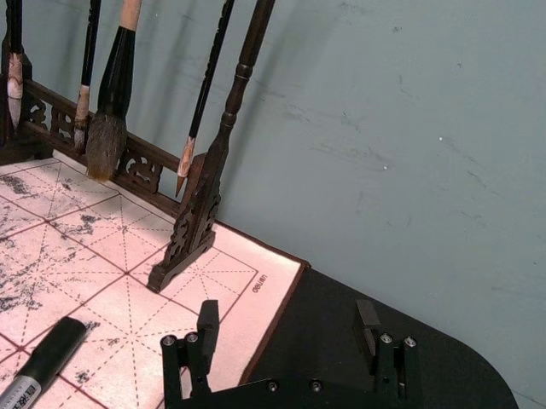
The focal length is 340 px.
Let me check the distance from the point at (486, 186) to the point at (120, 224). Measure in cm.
39.9cm
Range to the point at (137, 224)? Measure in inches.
15.0in
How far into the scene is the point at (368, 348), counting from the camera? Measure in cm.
14.5cm
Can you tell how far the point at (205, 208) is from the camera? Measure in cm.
31.2cm
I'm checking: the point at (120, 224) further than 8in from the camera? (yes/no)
yes
